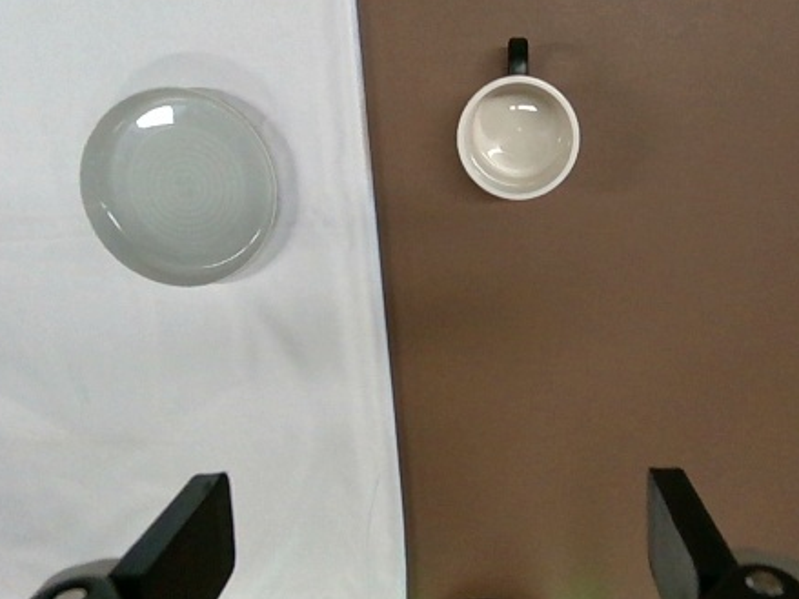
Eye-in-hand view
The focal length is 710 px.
With 12 o'clock as straight ahead, which is closer to the direction of the gray plate seen at 179,184 for a viewer in front of the camera looking back at it: 9 o'clock or 3 o'clock? 3 o'clock
If I pad the canvas so the gray plate seen at 179,184 ends up centred, which side needs no padding, right or left? Right
